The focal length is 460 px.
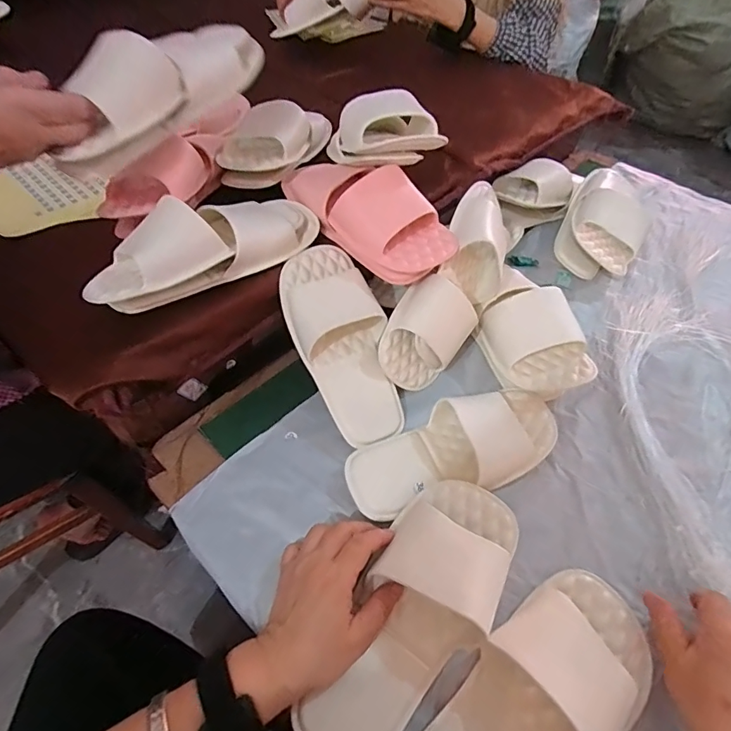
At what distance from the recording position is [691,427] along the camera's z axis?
51.2 cm

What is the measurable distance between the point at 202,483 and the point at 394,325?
0.25 metres

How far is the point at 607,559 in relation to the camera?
1.363 ft

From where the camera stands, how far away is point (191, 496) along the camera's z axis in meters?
0.44

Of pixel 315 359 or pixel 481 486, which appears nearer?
pixel 481 486

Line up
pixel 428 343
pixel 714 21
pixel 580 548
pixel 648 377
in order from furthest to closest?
pixel 714 21 > pixel 648 377 > pixel 428 343 > pixel 580 548

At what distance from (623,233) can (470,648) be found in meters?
0.57

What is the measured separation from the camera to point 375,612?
35.6 cm

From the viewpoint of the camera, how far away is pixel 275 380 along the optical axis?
0.53 meters

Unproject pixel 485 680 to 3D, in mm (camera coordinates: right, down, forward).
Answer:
(92, 241, 351)

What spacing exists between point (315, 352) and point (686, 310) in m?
0.50

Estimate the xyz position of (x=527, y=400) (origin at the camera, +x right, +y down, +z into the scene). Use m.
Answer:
(0.177, 0.038, 0.501)

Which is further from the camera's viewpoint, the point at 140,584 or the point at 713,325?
the point at 140,584

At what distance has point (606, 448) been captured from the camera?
48.9 centimetres

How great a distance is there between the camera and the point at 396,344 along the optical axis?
49.9cm

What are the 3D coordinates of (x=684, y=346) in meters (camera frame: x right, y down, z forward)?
(0.401, -0.024, 0.577)

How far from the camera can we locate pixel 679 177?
7.309 ft

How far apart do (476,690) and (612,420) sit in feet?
1.03

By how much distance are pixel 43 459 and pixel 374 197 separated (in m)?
0.60

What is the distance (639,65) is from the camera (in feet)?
7.36

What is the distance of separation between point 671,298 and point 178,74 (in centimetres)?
65.0

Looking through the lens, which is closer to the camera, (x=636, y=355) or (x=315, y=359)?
(x=315, y=359)

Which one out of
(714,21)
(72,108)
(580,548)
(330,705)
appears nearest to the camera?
(330,705)
